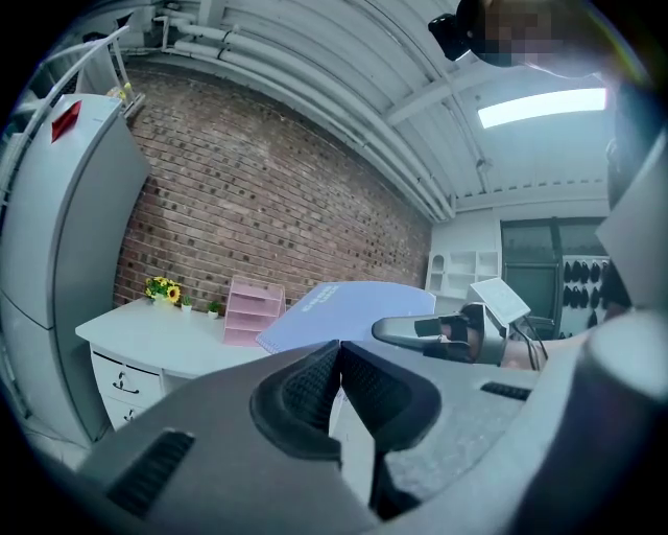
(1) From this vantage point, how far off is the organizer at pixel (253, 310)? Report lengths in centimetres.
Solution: 64.5
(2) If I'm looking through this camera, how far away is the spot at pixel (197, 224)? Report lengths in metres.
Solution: 0.757
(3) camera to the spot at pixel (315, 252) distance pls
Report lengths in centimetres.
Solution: 124.0
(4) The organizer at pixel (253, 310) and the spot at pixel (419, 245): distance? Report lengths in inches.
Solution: 92.6
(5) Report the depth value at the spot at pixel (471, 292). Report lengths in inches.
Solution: 6.3
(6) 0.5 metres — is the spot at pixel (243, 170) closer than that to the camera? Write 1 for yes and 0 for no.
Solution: 0
